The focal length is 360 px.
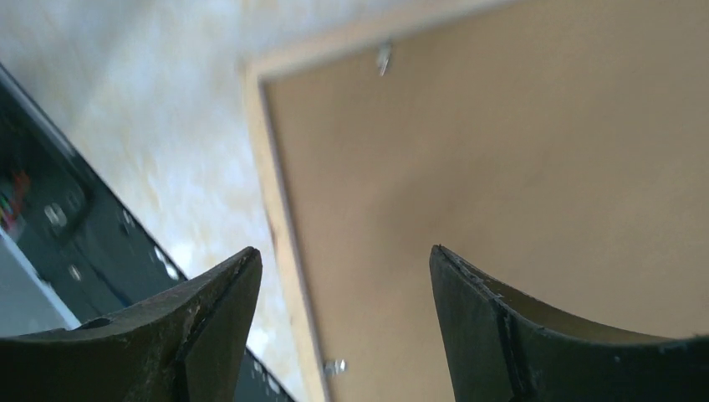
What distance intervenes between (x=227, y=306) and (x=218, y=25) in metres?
0.243

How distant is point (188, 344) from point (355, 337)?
0.194m

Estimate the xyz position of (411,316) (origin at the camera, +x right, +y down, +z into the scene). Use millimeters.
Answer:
(39, 78, 250)

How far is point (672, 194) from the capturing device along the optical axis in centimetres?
20.3

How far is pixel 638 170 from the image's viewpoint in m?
0.207

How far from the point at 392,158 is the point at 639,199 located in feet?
0.484

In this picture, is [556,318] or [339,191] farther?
[339,191]

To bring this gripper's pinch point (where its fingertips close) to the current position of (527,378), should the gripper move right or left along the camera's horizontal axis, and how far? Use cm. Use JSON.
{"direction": "right", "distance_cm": 3.7}

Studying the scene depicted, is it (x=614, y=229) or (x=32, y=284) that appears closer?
(x=614, y=229)

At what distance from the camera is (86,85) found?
314 millimetres

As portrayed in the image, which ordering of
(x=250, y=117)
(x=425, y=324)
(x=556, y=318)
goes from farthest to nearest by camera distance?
1. (x=250, y=117)
2. (x=425, y=324)
3. (x=556, y=318)

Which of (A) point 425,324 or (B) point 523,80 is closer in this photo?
(B) point 523,80

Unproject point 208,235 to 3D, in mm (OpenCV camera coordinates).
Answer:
(-118, 26, 291)

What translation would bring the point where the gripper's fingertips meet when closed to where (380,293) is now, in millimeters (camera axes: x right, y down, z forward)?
(22, 43, 106)

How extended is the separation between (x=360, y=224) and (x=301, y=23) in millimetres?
148

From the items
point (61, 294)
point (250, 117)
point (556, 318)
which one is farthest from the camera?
point (61, 294)

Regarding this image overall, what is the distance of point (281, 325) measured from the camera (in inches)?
10.99

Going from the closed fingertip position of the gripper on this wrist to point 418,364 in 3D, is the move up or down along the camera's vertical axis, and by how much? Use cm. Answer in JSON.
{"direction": "down", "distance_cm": 9.1}

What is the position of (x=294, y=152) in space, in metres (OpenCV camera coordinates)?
(-0.044, -0.037, 0.263)

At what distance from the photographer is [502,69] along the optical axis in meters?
0.222

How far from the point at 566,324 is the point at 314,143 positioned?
8.27 inches

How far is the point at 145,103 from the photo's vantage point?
298 mm

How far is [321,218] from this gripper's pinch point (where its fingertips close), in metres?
0.115

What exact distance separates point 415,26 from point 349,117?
7.2 cm

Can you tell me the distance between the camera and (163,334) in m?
0.072

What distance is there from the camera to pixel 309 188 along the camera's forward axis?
0.859 ft

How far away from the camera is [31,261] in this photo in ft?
1.121
